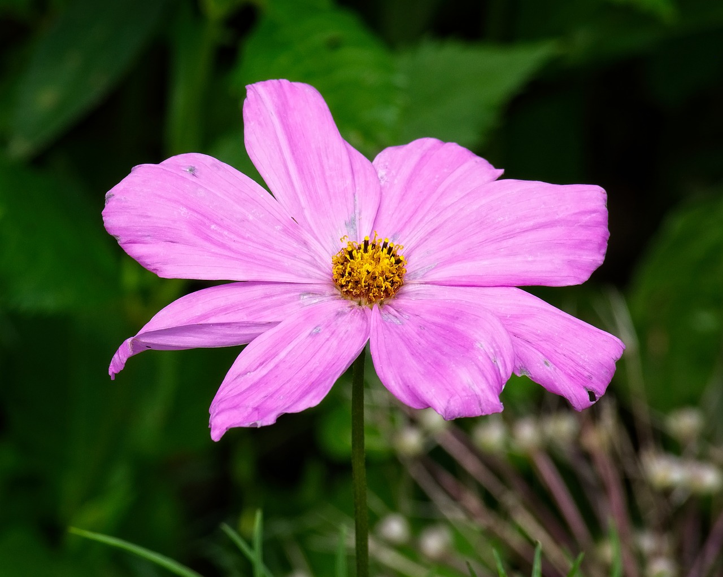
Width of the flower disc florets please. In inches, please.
0.4in
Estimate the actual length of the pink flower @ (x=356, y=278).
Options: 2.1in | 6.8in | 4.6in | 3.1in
3.1in
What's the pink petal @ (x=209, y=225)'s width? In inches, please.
0.7in
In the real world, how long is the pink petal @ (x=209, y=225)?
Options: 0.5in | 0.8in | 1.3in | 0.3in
1.3in
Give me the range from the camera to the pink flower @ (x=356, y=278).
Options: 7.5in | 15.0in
7.5in
